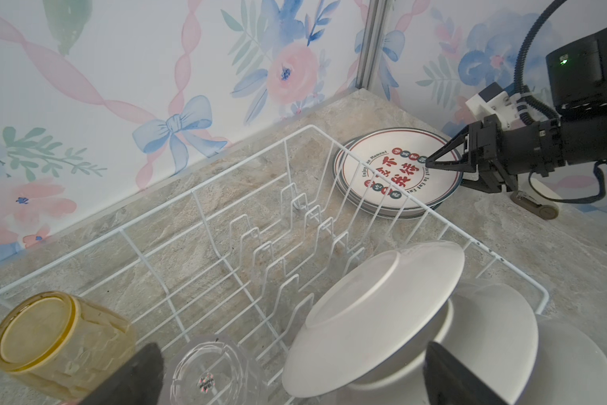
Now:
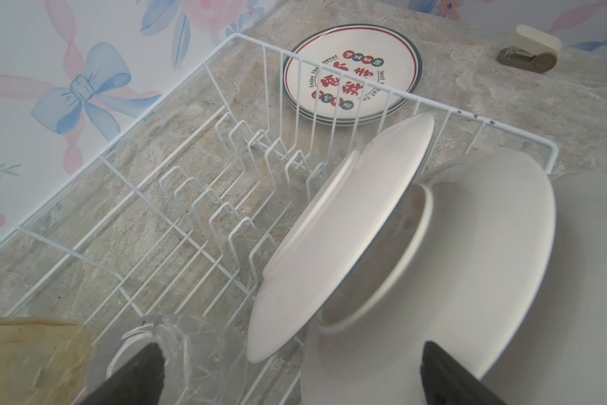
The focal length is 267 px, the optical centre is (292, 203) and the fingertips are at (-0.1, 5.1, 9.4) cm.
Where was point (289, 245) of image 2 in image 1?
[341, 314]
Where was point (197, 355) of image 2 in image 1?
[250, 381]
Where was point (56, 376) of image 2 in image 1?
[109, 362]
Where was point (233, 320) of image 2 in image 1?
[261, 357]
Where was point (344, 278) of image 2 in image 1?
[387, 358]
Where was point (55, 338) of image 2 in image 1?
[115, 328]
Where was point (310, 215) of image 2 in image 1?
[362, 296]
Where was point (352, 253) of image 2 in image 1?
[397, 341]
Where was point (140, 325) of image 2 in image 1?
[213, 341]
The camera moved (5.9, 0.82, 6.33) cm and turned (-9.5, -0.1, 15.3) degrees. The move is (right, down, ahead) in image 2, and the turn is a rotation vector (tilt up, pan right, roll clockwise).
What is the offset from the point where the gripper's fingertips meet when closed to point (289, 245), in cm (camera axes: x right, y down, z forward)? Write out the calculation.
Same point in image 1: (341, 314)
Lens distortion: small
Without the rotation = (341, 314) rotated by (9.5, 0.1, -15.3) degrees = (360, 250)
Shift in x = 360 − 289 = 71 px
Pixels from centre = 360 − 292 = 68 px
Depth = (focal length × move right − pixels from centre × move ahead) ÷ shift = (267 × 5.9 − 68 × 6.33) ÷ 71 = (1575.3 − 430.44) ÷ 71 = 1144.86 ÷ 71 = 16.1 cm
Right of the camera = (x − centre x) × depth ÷ focal length = (289 − 292) × 16.1 ÷ 267 = -0.2 cm
Down from the camera = (y − centre y) × depth ÷ focal length = (245 − 203) × 16.1 ÷ 267 = 2.5 cm
From the fingertips = (right, down, depth) − fingertips = (-0.2, 2.5, 16.1) − (-0.1, 5.1, 9.4) = (-0.1, -2.6, 6.7) cm
Between the fingers? no
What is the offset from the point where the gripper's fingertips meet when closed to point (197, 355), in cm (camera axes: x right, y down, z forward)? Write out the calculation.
Same point in image 1: (250, 381)
Lens distortion: small
Without the rotation = (250, 381) rotated by (9.5, 0.1, -15.3) degrees = (293, 327)
Shift in x = 293 − 197 = 96 px
Pixels from centre = 293 − 292 = 1 px
Depth = (focal length × move right − pixels from centre × move ahead) ÷ shift = (267 × 5.9 − 1 × 6.33) ÷ 96 = (1575.3 − 6.33) ÷ 96 = 1568.97 ÷ 96 = 16.3 cm
Right of the camera ≈ -5.9 cm
Down from the camera ≈ 8.6 cm
From the fingertips = (right, down, depth) − fingertips = (-5.9, 8.6, 16.3) − (-0.1, 5.1, 9.4) = (-5.8, 3.5, 6.9) cm
Between the fingers? no
